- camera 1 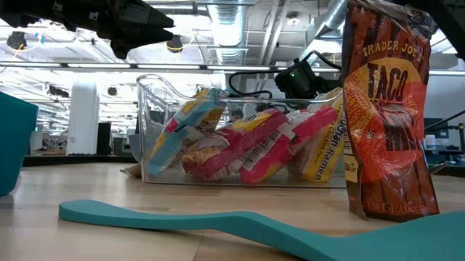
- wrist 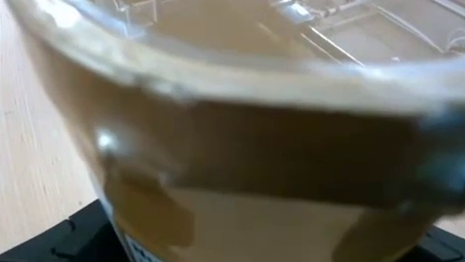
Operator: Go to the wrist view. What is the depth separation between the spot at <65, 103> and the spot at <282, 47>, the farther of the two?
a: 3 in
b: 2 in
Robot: b
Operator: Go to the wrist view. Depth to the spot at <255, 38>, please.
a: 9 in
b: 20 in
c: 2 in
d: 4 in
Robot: a
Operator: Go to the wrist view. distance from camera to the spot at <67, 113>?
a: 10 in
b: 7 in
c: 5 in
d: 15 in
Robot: b
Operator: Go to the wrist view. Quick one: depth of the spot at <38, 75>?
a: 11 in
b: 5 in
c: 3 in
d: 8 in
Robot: d
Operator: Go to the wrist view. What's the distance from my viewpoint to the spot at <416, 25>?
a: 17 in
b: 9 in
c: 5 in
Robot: b
